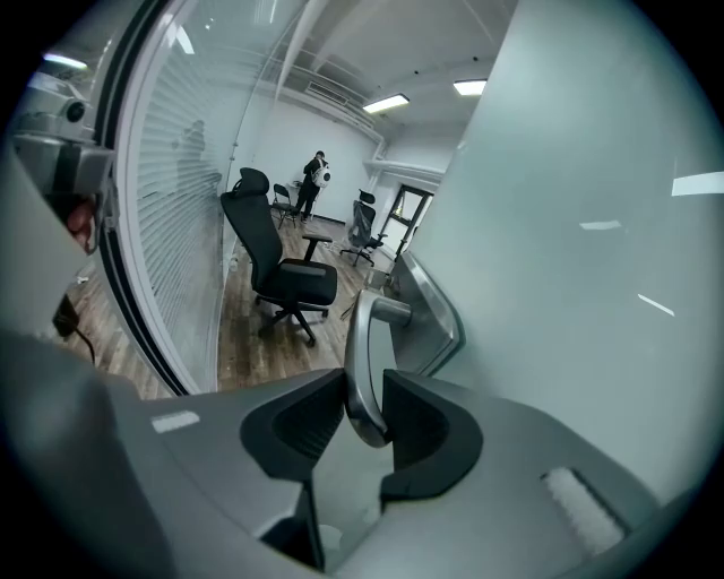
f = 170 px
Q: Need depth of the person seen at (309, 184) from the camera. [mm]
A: 3036 millimeters
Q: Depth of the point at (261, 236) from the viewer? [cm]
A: 94.3 centimeters
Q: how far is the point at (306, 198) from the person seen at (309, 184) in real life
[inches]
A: 11.4 inches
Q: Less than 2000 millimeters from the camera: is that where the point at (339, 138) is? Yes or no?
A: no
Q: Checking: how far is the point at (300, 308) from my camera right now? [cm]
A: 130.4 centimeters
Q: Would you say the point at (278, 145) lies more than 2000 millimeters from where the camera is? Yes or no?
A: yes
